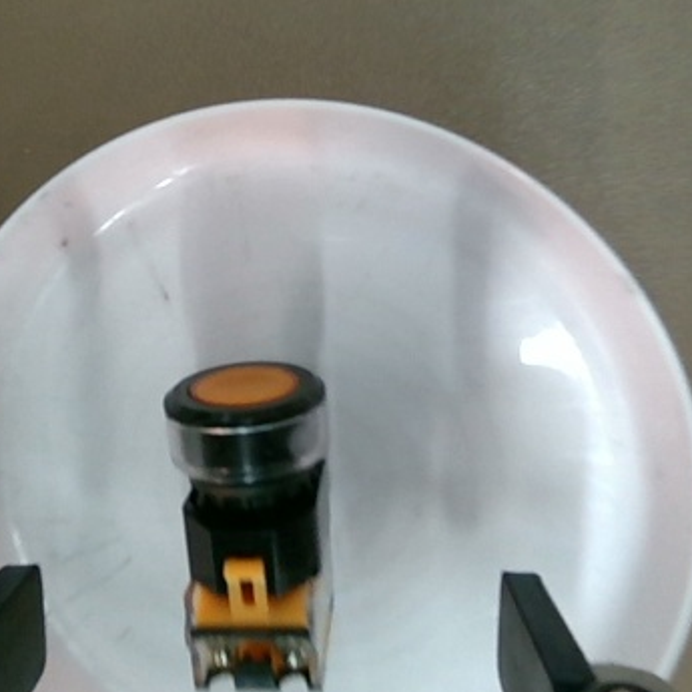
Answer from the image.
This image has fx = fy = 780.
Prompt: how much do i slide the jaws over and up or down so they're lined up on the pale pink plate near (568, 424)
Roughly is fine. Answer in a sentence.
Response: That's 0.07 metres to the right and 0.03 metres up.

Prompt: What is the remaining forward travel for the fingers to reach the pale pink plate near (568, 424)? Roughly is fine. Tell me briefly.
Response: 0.02 metres forward.

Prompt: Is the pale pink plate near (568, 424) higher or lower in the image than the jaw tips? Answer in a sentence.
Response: In the image, the pale pink plate near (568, 424) appears higher than the jaw tips.

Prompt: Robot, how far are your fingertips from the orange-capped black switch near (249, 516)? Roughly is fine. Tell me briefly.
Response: About 0.02 metres.

